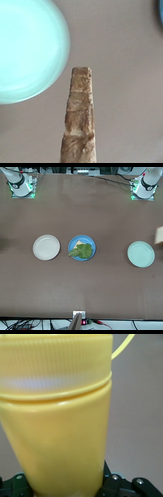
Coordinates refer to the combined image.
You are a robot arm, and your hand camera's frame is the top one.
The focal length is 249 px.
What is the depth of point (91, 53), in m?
0.52
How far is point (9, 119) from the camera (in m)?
0.48
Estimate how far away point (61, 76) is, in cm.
50.5
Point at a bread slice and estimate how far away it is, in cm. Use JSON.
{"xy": [78, 142], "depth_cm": 13.8}
